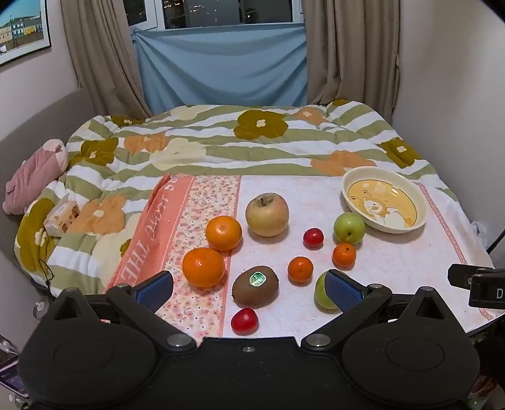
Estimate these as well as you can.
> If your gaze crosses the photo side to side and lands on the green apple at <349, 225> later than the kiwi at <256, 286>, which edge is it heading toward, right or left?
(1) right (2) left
(1) right
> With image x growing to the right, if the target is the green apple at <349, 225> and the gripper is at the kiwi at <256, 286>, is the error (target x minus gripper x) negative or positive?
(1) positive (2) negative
(1) positive
